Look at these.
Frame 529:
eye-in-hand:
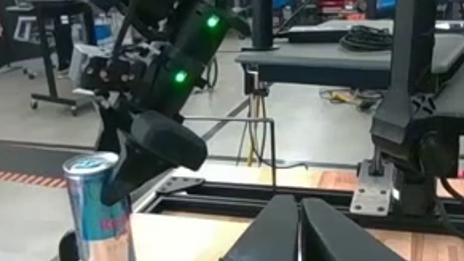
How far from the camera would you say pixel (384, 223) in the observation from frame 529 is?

68.2 centimeters

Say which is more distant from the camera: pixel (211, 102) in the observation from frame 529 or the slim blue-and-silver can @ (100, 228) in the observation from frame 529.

pixel (211, 102) in the observation from frame 529

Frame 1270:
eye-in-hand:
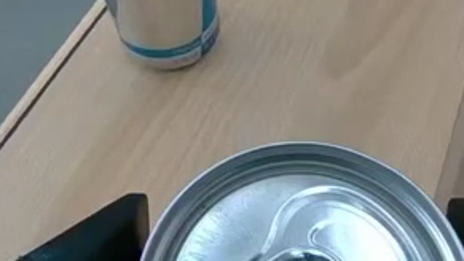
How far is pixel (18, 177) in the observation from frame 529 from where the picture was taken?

313.0 centimeters

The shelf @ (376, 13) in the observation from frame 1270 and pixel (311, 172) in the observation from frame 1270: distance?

20.8 centimeters

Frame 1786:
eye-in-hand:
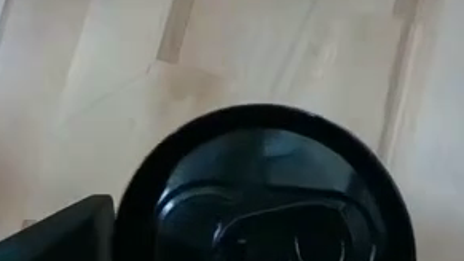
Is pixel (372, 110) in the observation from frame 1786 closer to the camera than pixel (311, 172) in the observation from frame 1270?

no

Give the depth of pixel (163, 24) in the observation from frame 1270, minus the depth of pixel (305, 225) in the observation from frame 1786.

14.5 centimeters

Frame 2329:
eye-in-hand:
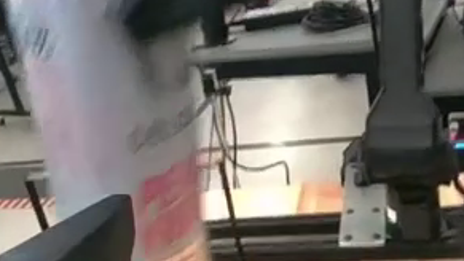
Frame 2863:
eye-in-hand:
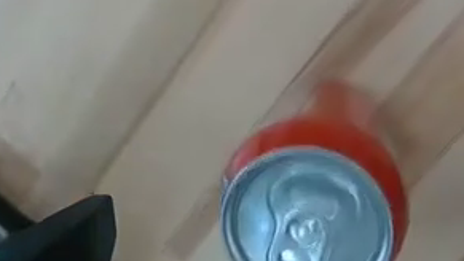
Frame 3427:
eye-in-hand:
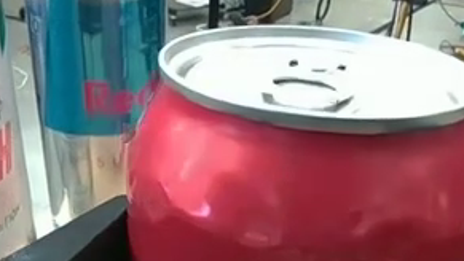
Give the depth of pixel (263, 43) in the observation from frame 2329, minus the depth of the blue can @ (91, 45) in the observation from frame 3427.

80.2 centimeters

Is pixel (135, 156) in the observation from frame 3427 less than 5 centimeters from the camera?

no

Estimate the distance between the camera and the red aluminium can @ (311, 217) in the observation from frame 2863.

15.8 centimeters

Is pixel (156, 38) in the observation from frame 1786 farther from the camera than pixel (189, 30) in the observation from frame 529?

no

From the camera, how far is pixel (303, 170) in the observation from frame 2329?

263.2 centimeters

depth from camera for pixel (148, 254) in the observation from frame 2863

31.9 centimeters

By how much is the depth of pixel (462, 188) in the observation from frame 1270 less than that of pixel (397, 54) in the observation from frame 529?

35.8 centimeters

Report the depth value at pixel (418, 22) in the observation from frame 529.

59.7 centimeters

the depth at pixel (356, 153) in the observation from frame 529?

316.9 centimeters

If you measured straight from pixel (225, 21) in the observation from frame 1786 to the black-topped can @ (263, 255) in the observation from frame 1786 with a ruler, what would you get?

18.6 centimeters

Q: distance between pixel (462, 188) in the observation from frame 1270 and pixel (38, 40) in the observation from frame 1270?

139.2 centimeters

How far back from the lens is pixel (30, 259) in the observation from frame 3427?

7.6 centimeters

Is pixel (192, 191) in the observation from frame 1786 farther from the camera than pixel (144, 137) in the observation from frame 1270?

no

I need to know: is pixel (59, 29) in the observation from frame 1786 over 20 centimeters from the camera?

yes

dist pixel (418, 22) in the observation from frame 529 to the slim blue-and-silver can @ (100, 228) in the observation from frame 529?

42.0 centimeters

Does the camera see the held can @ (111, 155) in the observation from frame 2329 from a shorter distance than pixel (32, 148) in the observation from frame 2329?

yes

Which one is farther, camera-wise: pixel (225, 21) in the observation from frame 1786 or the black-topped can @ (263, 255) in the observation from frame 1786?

pixel (225, 21) in the observation from frame 1786

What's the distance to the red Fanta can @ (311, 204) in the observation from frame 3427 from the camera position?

6.6 centimeters

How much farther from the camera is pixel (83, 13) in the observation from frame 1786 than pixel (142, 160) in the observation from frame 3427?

19.6 centimeters

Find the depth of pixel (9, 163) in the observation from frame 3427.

15.2 centimeters

